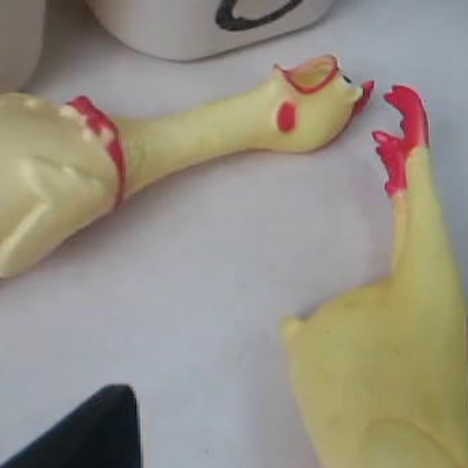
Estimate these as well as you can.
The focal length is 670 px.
In OpenGL-style texture coordinates with v = 0 at the bottom of the image, which has the smaller v, the red collar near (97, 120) or the yellow rubber chicken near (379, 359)?
Answer: The yellow rubber chicken
Pushing the red collar in a straight line until it touches the yellow rubber chicken: which way does the red collar travel in the camera's view, right or left?
Answer: Right
If your eyes travel down the frame, which of the red collar or the yellow rubber chicken is the final one they meet?
Answer: The yellow rubber chicken
Which edge should a side-to-side scan start from, right or left, if the red collar is meant to come ahead of the yellow rubber chicken?
Answer: Left
